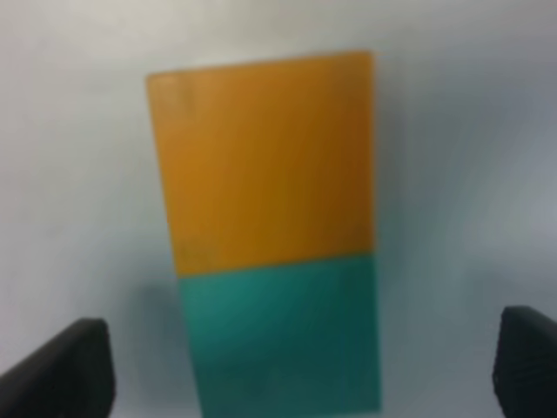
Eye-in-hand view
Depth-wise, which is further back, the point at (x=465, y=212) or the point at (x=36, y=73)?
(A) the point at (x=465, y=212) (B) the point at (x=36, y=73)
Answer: (A) the point at (x=465, y=212)
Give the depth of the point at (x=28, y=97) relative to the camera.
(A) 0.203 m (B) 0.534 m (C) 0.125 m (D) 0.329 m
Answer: (C) 0.125 m
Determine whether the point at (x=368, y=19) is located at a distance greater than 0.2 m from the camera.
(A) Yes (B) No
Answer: (B) No
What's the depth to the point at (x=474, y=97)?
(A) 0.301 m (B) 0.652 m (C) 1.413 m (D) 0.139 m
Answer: (D) 0.139 m
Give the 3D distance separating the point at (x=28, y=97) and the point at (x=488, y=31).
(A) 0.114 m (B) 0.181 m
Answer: (A) 0.114 m
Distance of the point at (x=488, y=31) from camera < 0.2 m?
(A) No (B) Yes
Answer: (B) Yes
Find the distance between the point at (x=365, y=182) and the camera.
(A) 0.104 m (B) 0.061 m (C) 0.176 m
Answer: (A) 0.104 m
